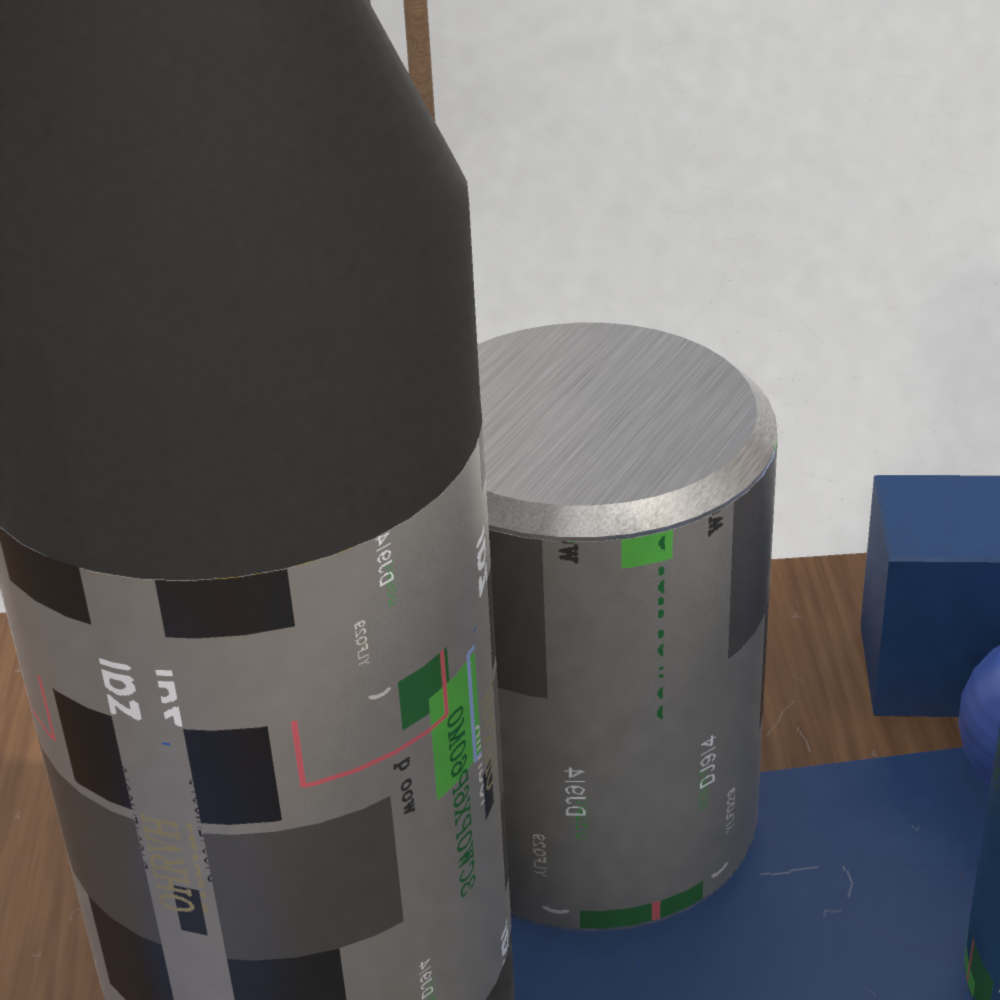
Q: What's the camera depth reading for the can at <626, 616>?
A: Its depth is about 331 millimeters.
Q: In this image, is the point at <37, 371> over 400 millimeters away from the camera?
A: No
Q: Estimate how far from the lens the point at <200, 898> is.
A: 278 millimeters or so.
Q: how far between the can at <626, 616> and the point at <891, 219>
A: Close to 1811 millimeters.
